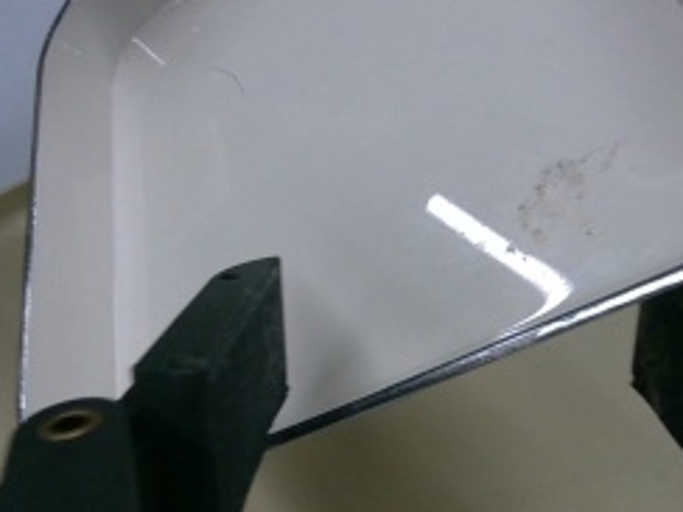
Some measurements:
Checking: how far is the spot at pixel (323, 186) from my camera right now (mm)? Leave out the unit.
165
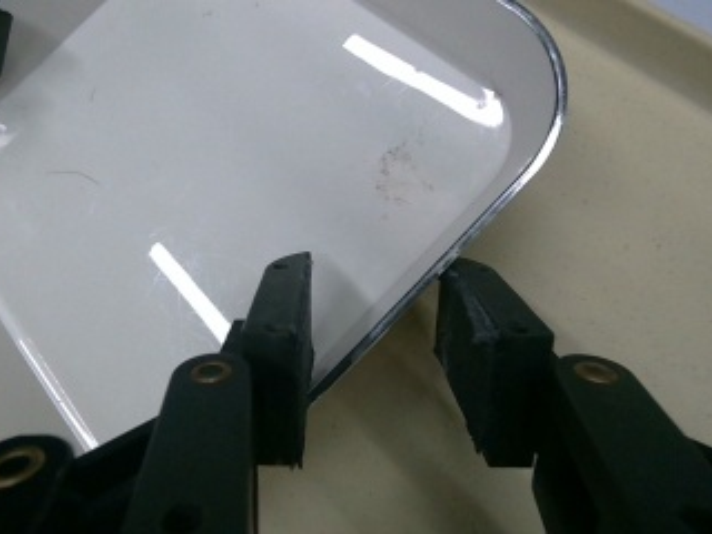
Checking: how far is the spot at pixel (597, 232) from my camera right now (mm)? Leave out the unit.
120
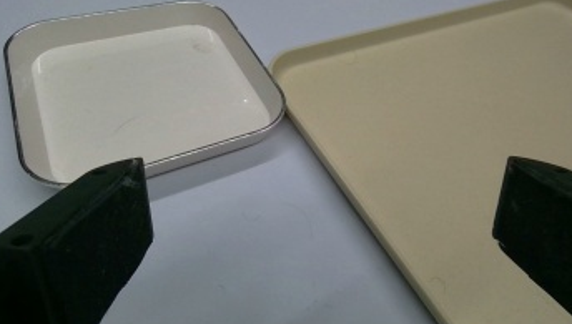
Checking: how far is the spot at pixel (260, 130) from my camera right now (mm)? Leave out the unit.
217
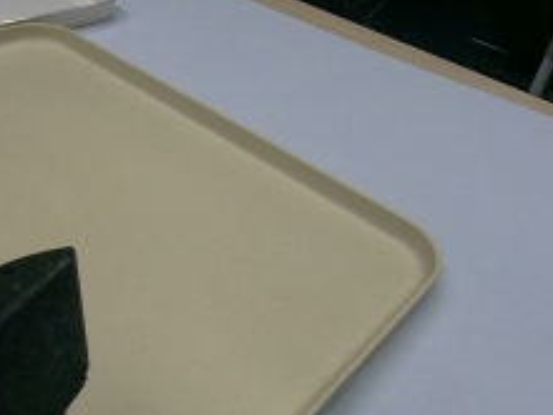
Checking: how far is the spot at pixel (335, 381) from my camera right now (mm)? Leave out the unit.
214
